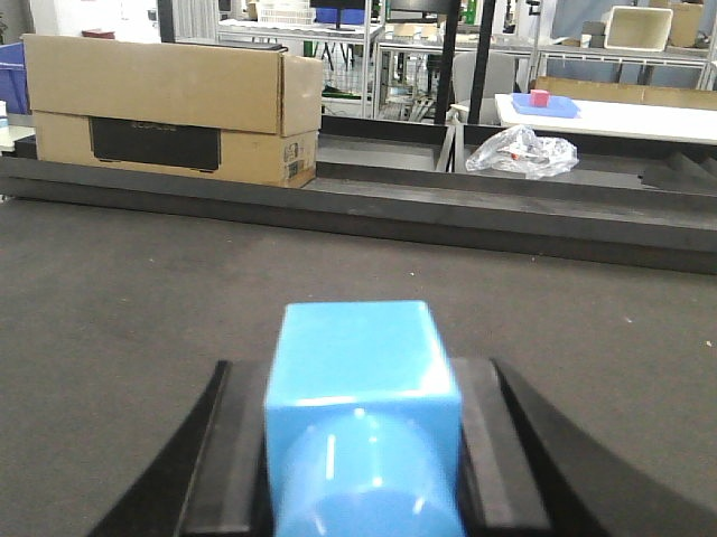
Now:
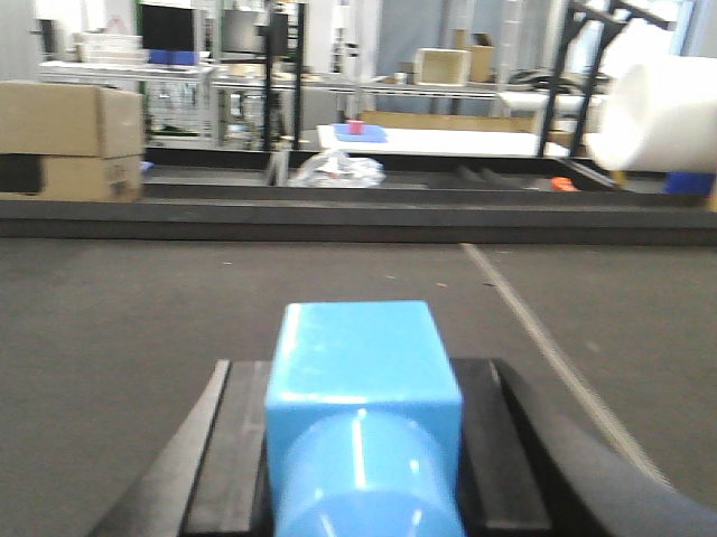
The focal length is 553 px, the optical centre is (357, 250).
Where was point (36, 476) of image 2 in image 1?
[36, 430]
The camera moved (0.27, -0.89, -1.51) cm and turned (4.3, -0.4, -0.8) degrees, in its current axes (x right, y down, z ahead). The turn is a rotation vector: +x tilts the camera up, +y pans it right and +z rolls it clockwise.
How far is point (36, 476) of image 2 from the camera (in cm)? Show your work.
Match in image 1: (36, 430)
Lens distortion: small
Corrected for the turn = (36, 430) rotated by (-4.3, 0.4, 0.8) degrees = (30, 472)
Parallax in x = 30 - 36 = -6 px, too small to triangulate
Estimated depth ≈ 53.7 cm
